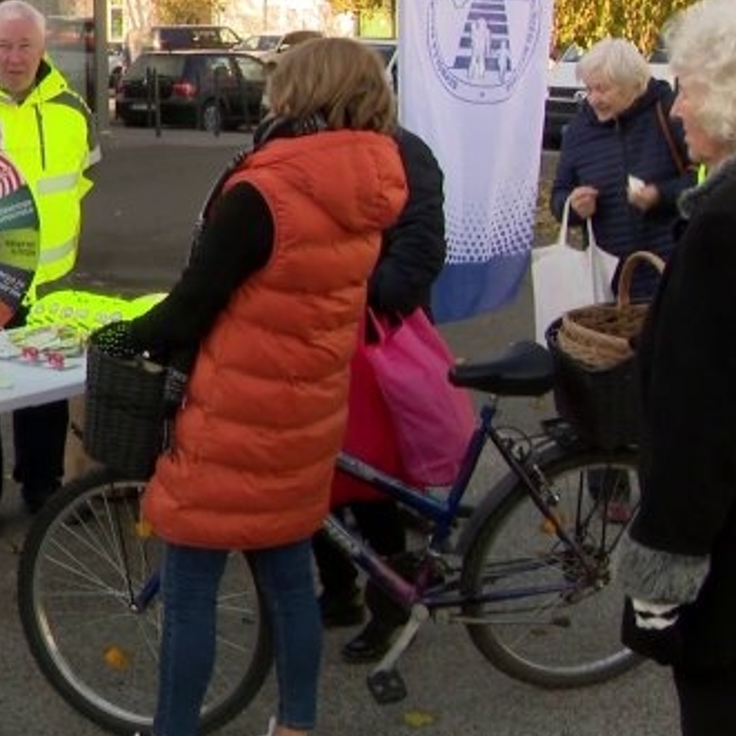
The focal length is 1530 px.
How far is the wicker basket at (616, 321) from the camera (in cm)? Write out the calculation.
Edges: (563, 355), (665, 265)
Actual size ~ 31.6 cm
Size in pixels = sqrt((665 - 563)**2 + (355 - 265)**2) = 136 px
Depth = focal length * actual size / size in pixels = 1530 * 31.6 / 136 = 355.5 cm
